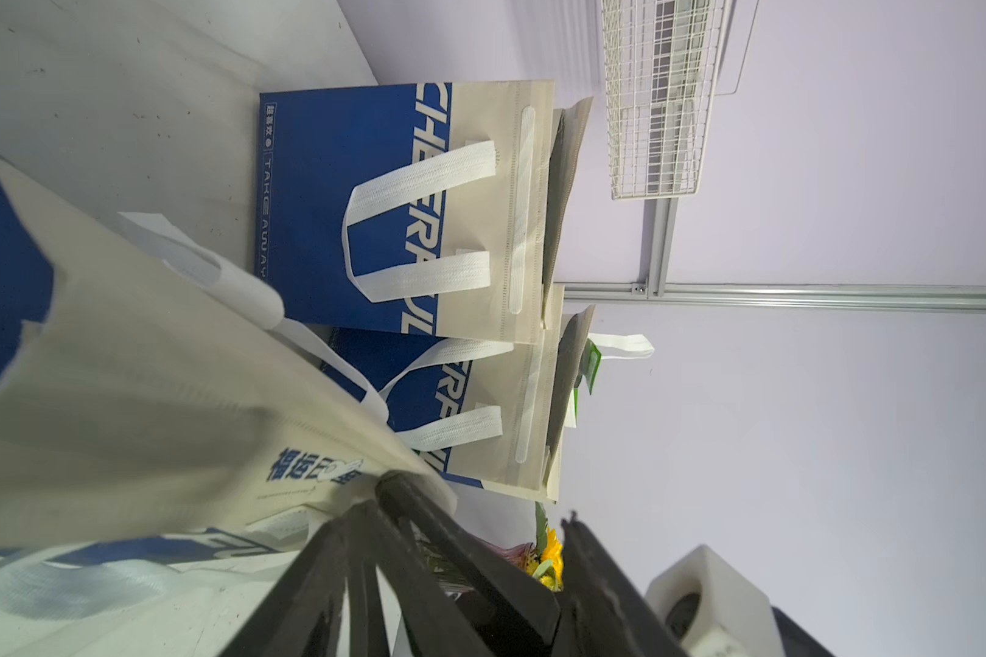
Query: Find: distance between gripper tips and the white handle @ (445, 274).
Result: 22.9 centimeters.
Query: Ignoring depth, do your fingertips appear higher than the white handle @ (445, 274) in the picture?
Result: No.
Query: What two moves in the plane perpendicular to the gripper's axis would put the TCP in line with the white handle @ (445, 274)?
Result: 0.9 centimeters left, 2.7 centimeters down.
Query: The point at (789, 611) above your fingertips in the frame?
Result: No.
